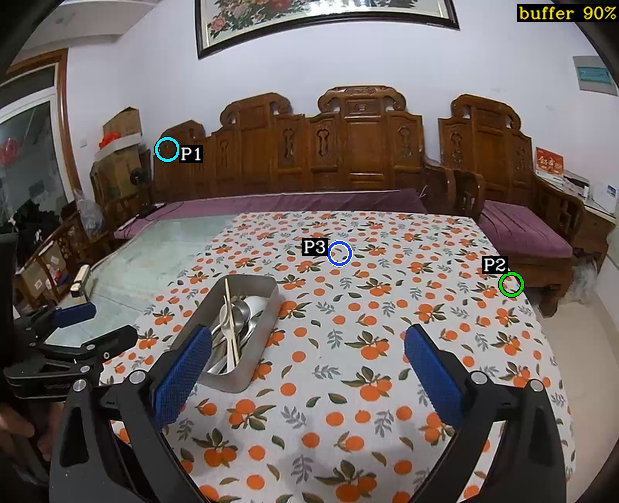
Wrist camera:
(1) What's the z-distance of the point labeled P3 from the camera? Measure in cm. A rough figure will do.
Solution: Approximately 56 cm.
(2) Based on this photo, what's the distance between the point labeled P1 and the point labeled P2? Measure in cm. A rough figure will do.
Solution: That's roughly 226 cm.
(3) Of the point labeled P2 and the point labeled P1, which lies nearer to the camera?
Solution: Should be the point labeled P2.
